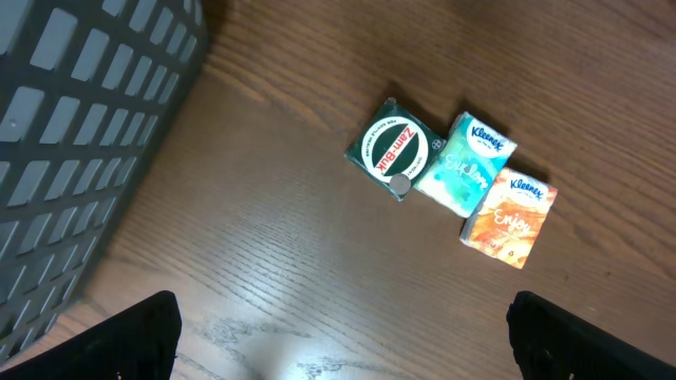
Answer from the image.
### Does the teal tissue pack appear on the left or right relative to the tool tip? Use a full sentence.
Relative to my fingers, the teal tissue pack is on my right.

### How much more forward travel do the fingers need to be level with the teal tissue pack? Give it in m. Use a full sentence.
Along the gripper's pointing direction, the teal tissue pack lies ahead of the fingertips by 0.185 metres.

